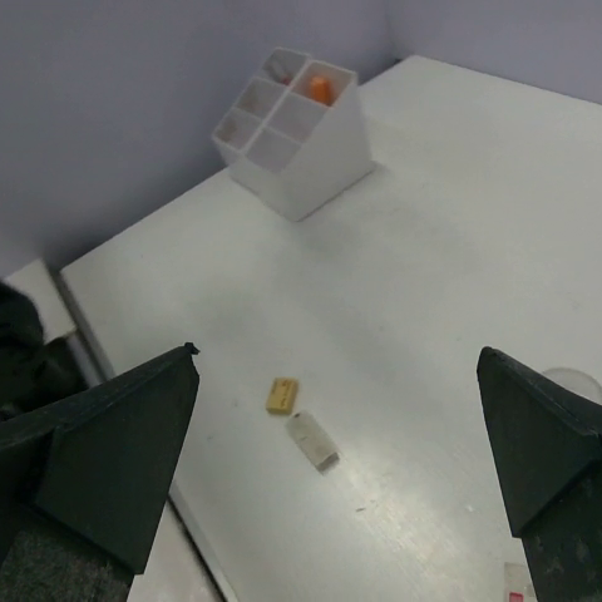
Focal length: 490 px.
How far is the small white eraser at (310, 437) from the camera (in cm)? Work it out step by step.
True size ≈ 5.6 cm
Edge pixels: (293, 416), (332, 464)
Size in pixels = sqrt((332 - 293)^2 + (464 - 416)^2) = 62 px
Depth = focal length * true size / size in pixels = 490 * 5.6 / 62 = 44.3 cm
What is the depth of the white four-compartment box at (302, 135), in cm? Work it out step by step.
True size ≈ 19.9 cm
Edge pixels: (257, 194), (352, 72)
Size in pixels = sqrt((352 - 257)^2 + (194 - 72)^2) = 155 px
Depth = focal length * true size / size in pixels = 490 * 19.9 / 155 = 62.9 cm
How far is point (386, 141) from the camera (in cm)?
72.7
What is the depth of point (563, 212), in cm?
54.7
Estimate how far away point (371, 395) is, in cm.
44.8
